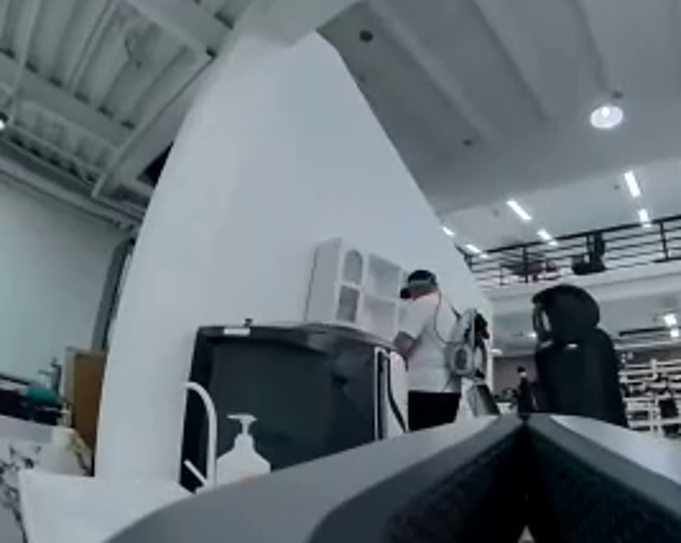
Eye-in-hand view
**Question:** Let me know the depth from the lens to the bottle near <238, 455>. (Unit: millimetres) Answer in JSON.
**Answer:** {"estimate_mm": 823}

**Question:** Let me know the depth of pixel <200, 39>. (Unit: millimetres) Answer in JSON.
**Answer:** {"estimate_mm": 1997}

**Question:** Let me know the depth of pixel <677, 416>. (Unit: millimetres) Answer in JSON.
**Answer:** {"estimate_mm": 4896}

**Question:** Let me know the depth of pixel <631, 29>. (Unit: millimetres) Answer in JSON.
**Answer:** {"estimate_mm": 3918}

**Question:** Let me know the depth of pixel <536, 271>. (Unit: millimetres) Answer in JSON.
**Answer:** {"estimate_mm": 6677}

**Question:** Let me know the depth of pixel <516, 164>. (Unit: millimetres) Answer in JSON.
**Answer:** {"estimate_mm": 6859}

